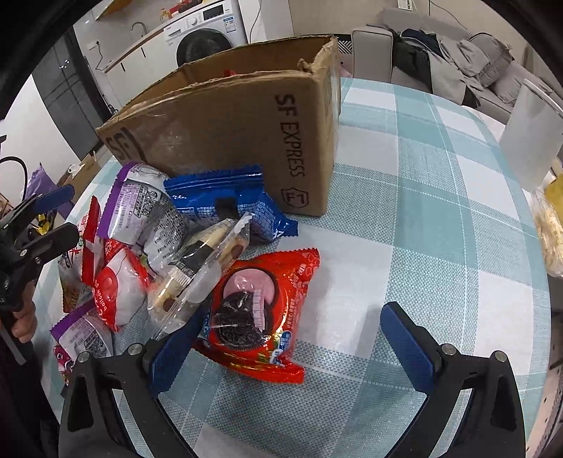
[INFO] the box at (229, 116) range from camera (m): 0.09
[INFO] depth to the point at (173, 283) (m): 0.08
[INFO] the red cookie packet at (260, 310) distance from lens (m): 0.09
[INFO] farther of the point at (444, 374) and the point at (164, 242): point at (164, 242)
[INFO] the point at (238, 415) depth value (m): 0.09
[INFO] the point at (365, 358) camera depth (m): 0.10
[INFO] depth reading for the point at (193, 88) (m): 0.07
